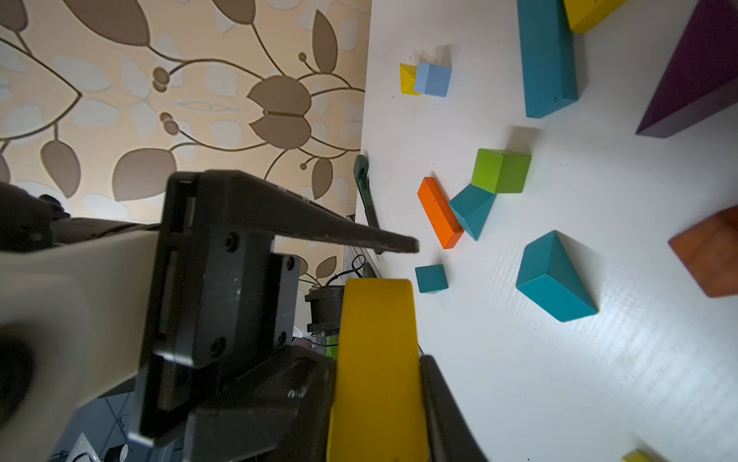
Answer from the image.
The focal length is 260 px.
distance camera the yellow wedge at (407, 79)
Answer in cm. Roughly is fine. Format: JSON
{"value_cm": 34}
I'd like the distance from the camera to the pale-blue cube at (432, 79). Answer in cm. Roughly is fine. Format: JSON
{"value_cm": 29}
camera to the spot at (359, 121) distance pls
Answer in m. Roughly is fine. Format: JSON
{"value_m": 0.69}
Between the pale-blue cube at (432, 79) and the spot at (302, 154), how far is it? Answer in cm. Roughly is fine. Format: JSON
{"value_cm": 47}
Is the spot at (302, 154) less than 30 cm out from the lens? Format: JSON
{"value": false}
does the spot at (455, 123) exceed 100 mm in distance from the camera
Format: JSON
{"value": true}
